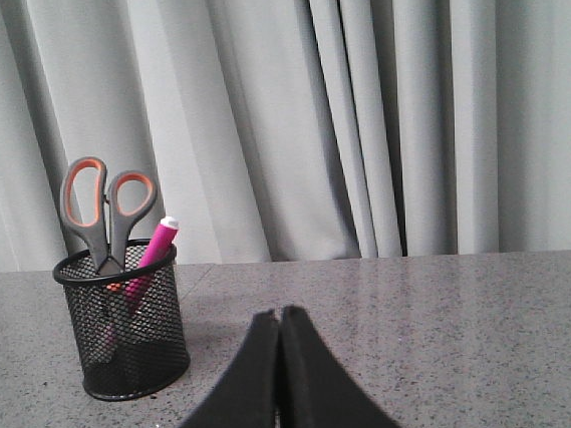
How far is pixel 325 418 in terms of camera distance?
70 mm

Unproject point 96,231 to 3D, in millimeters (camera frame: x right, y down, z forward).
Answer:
(-152, 14, 397)

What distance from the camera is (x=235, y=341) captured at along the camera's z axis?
0.43 meters

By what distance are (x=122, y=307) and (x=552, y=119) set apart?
1.581ft

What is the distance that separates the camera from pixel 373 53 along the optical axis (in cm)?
54.6

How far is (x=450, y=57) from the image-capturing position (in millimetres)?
551

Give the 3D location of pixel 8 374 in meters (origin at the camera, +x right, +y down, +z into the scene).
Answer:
(-0.233, 0.135, 0.415)

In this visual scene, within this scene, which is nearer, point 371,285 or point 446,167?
point 371,285

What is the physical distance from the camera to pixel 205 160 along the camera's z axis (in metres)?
0.60

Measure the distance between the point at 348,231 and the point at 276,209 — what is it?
0.10 metres

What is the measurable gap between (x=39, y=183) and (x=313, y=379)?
68.2 cm

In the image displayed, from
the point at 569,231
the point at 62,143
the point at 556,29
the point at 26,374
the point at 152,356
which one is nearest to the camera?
the point at 152,356

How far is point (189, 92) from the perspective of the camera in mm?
579

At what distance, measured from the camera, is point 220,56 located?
0.60m

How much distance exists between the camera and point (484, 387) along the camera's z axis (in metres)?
0.33

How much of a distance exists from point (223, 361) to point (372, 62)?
0.35m

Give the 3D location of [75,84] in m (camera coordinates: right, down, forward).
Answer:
(-0.259, -0.160, 0.608)

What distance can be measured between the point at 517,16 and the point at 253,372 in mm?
565

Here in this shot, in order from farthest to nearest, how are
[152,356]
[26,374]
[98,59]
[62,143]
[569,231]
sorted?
[62,143] > [98,59] > [569,231] > [26,374] > [152,356]

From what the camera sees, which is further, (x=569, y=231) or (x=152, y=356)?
(x=569, y=231)

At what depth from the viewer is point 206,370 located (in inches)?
15.30

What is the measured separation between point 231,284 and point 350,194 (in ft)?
0.59

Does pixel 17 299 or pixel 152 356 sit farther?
pixel 17 299
